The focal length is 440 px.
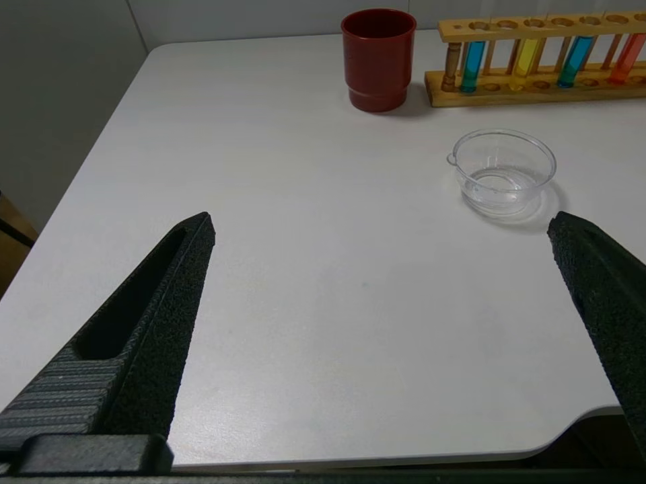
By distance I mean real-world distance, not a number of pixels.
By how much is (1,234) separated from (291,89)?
5.146ft

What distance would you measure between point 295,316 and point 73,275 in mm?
196

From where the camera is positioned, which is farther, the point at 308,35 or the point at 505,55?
the point at 308,35

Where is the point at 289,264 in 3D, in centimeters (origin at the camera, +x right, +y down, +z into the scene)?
(-2.8, 1.9, 36.2)

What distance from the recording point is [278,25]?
2.152 feet

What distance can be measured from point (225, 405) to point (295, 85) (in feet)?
1.365

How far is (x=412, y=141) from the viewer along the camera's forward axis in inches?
18.25

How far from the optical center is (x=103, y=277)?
371 mm

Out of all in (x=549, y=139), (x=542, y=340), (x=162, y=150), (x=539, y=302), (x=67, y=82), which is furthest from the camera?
(x=67, y=82)

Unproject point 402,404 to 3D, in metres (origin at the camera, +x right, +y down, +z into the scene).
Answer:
(0.051, 0.104, 0.275)

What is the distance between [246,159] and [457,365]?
0.980ft

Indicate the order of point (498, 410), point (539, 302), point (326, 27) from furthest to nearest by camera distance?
point (326, 27)
point (539, 302)
point (498, 410)

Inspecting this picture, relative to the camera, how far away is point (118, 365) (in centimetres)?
7.6

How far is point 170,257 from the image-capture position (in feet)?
0.344

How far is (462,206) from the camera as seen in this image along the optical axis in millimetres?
392

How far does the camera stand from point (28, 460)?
62 mm

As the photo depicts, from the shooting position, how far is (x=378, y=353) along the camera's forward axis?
301mm

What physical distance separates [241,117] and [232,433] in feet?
1.199

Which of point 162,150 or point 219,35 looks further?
point 219,35

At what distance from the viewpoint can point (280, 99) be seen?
54.3 cm

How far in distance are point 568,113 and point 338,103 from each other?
26.6 centimetres

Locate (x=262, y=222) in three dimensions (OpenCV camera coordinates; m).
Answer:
(-0.055, -0.018, 0.399)

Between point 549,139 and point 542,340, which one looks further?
point 549,139
